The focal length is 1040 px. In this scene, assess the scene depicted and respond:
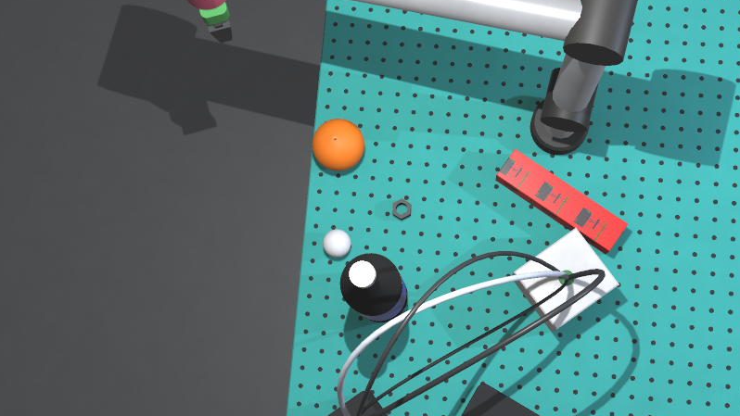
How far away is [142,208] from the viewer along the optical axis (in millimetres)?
2363

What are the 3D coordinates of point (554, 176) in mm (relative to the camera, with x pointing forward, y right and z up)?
(1446, 255, 44)

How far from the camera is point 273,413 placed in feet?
7.424

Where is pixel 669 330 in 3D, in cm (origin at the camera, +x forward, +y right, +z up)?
(143.7, 41.1, -16.8)

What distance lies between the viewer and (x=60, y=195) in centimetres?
238.4

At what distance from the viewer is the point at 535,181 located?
144.7 cm

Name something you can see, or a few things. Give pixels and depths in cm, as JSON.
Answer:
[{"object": "nut", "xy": [399, 203], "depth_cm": 148.3}, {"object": "box", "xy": [560, 201], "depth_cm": 143.9}, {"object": "ball", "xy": [337, 243], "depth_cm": 145.5}]

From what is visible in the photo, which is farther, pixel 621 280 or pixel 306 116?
pixel 306 116

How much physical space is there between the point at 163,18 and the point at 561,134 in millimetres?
1293

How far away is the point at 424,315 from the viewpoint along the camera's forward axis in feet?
4.815

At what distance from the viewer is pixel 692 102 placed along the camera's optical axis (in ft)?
4.877

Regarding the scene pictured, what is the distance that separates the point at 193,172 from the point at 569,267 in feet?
3.919

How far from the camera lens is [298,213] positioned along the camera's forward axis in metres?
2.332

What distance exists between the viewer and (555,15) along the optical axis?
3.448ft

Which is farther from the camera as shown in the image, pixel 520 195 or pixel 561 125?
pixel 520 195

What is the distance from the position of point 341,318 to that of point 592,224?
37.2 cm

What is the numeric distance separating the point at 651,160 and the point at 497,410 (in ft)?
1.358
